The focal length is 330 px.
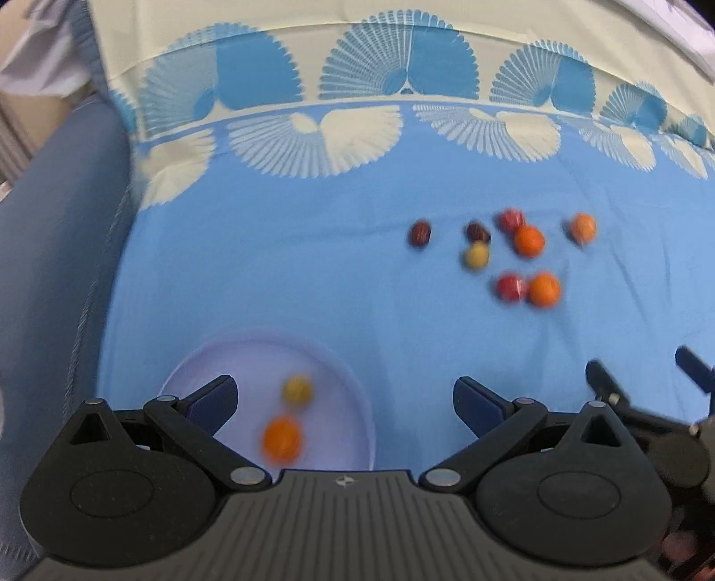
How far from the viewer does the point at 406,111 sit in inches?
18.93

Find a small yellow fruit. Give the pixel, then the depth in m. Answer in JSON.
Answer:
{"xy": [297, 390], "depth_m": 0.269}

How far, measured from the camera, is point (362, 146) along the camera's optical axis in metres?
0.451

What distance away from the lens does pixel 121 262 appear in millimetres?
366

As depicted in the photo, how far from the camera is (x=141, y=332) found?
322 mm

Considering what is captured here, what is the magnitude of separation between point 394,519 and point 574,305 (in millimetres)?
354

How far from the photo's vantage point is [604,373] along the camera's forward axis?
17.3 cm

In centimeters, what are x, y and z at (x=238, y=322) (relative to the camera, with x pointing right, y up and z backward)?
(-11.2, -2.5, -32.8)

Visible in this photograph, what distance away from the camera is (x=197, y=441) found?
0.230ft

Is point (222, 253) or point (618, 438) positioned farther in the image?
point (222, 253)

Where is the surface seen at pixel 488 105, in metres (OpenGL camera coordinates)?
(0.256, 0.351, -0.492)

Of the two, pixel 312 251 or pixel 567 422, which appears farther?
pixel 312 251

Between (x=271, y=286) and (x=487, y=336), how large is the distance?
0.744 feet

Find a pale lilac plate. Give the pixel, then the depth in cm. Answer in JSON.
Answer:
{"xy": [349, 380], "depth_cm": 26.5}

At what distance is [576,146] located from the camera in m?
0.444

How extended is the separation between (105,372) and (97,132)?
35.5 cm

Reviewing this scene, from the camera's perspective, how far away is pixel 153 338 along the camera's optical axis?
31.9 centimetres

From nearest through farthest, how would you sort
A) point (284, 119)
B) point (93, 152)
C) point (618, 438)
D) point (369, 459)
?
point (618, 438) → point (369, 459) → point (93, 152) → point (284, 119)

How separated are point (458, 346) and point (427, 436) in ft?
0.299
